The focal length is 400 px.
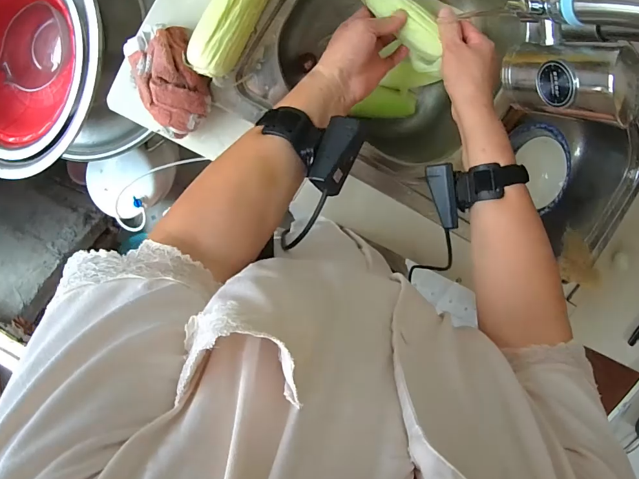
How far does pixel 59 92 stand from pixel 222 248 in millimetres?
630

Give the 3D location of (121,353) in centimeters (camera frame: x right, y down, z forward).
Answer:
(-9.9, 5.8, 17.5)

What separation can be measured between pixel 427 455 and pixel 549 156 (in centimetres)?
66.2

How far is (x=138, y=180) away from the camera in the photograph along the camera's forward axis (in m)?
0.92

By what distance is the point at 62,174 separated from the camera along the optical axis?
1.12 metres

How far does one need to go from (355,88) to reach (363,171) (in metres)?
0.13

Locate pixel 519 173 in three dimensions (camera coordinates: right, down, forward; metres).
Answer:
(0.203, -0.066, 0.364)

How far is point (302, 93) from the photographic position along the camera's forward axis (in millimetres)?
370

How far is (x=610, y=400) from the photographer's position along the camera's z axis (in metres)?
0.96

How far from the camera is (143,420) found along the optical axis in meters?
0.15

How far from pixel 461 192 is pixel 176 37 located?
345 millimetres

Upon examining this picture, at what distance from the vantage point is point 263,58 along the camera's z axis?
429 millimetres

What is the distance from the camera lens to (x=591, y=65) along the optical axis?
0.21 meters

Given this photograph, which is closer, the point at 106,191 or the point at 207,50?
the point at 207,50

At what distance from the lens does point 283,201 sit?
0.35 m

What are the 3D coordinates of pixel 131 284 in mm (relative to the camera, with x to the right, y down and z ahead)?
(-121, 30, 235)

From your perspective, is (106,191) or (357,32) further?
(106,191)

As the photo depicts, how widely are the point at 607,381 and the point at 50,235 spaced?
5.387 ft

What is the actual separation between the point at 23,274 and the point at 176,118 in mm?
668

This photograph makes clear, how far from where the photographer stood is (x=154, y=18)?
0.38 metres
